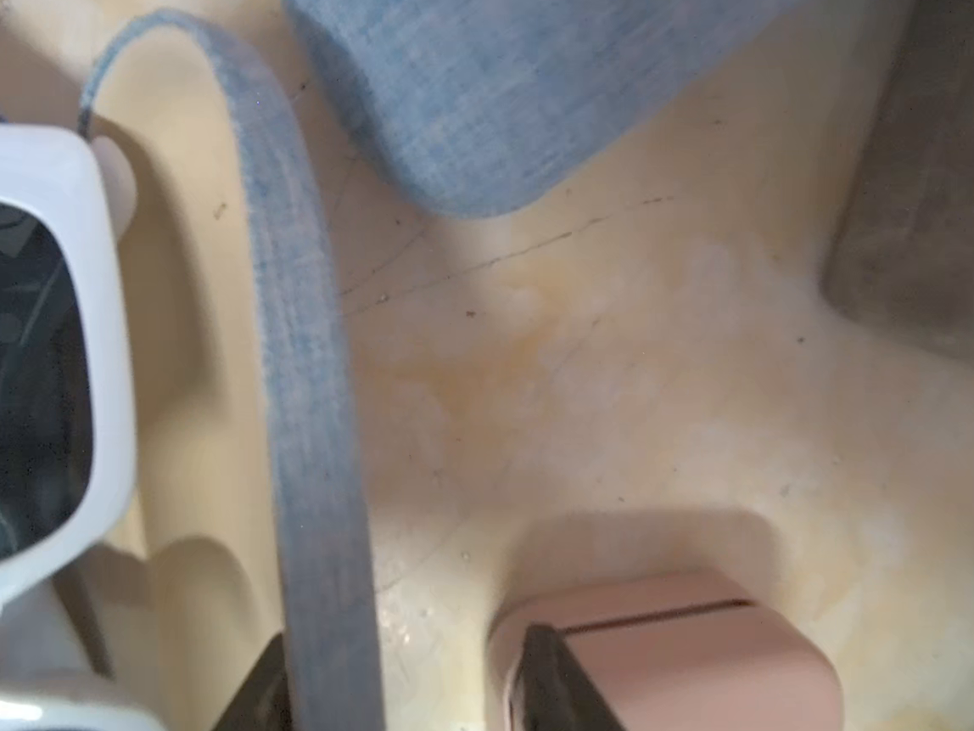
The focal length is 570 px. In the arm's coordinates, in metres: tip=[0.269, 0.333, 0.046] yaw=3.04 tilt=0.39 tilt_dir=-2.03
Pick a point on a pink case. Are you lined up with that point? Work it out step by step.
Pink case: at (689, 663)
Going straight down, the gripper lands at: (385, 579)
Offset right in the image ≈ 0.058 m
Offset up in the image ≈ -0.007 m
Image right, in the arm's axes = (cos(yaw), sin(yaw)) = (cos(3.04), sin(3.04)) = (-0.995, 0.101)
Image up, in the arm's axes = (-sin(yaw), cos(yaw)) = (-0.101, -0.995)
Move = offset right × image right + offset up × image up = 0.058 × (-0.995, 0.101) + (-0.007) × (-0.101, -0.995) = (-0.057, 0.013) m
Goal = tip + move = (0.269, 0.333) + (-0.057, 0.013) = (0.212, 0.346) m
Length of the move = √((-0.057)² + 0.013²) = 0.058 m
Lined up (within 0.02 m)? 0.058 ≥ 0.02, so no
